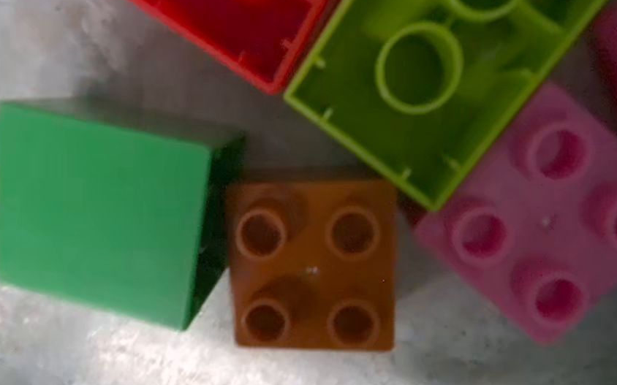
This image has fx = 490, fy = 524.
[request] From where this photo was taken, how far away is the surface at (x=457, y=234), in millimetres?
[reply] 88 mm
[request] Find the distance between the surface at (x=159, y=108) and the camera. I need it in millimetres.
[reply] 110 mm
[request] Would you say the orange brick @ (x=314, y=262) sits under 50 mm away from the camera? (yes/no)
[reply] no
